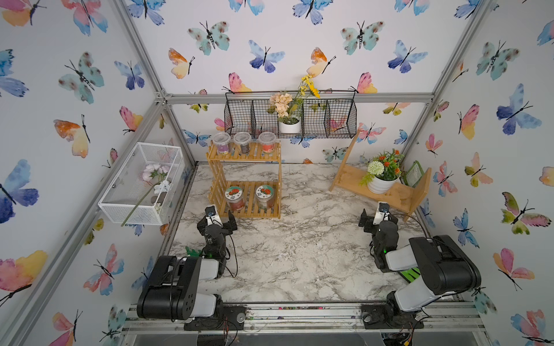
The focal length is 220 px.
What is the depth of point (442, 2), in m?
0.722
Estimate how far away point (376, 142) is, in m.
1.154
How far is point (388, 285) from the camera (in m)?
0.826
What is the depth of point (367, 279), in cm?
83.9
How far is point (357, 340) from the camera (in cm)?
71.8
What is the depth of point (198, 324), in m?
0.736
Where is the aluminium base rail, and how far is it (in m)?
(461, 322), 0.747 m
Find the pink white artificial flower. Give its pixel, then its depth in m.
(153, 173), 0.755 m
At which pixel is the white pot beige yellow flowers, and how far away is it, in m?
(287, 106), 0.837 m
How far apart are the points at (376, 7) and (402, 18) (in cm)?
10.1
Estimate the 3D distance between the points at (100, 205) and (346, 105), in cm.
94.4
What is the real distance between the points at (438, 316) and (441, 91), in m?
0.878
